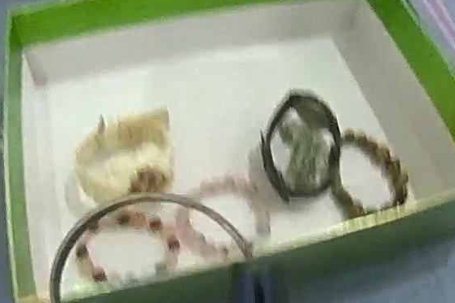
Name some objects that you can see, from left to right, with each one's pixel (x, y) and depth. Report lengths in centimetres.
brown beaded bracelet: [126, 219]; 30.8 cm
cream hair scrunchie: [132, 154]; 28.9 cm
pink beaded bracelet: [231, 184]; 33.0 cm
brown beaded bracelet: [378, 153]; 34.6 cm

